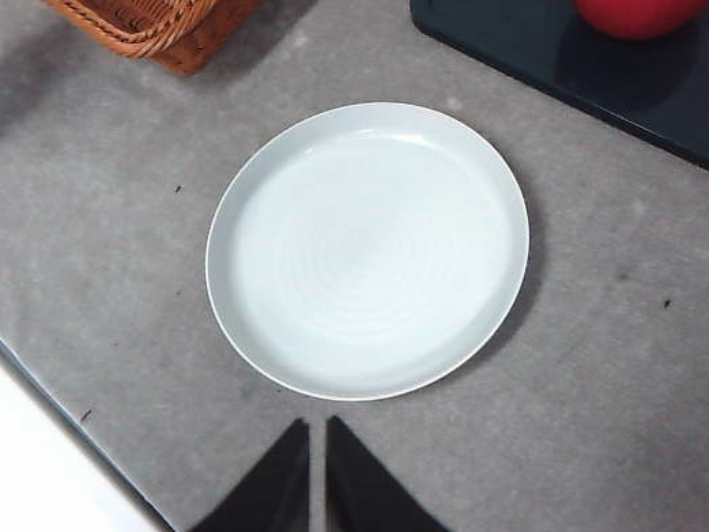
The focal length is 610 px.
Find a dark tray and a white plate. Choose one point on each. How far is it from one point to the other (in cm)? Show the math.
Dark tray: at (667, 89), depth ≈ 34.7 cm
White plate: at (368, 238), depth ≈ 36.4 cm
Gap in the image plane ≈ 18.6 cm
Depth gap = 36.4 - 34.7 = 1.7 cm
Straight-line distance = sqrt(gap in the image plane^2 + depth gap^2) = sqrt(18.6^2 + 1.7^2) = 18.7 cm
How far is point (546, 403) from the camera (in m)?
0.310
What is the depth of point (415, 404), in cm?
32.6
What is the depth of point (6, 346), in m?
0.414
